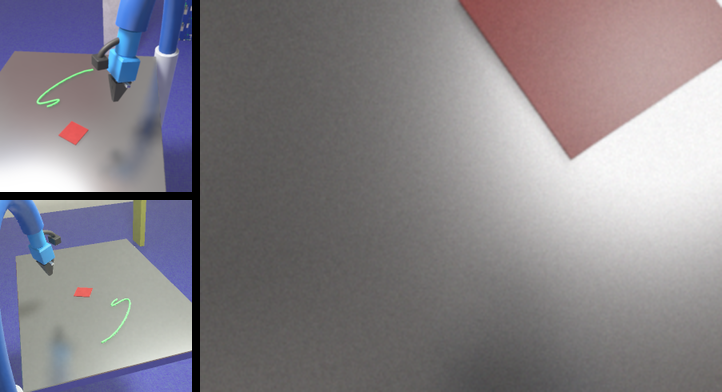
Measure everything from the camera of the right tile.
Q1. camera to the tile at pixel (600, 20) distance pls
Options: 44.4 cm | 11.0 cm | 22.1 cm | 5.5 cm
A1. 22.1 cm

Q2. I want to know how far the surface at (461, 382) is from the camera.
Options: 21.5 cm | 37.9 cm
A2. 21.5 cm

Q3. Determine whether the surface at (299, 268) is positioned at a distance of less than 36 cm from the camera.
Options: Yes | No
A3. Yes

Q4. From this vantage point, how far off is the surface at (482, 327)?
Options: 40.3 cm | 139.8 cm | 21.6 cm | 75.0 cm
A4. 21.6 cm

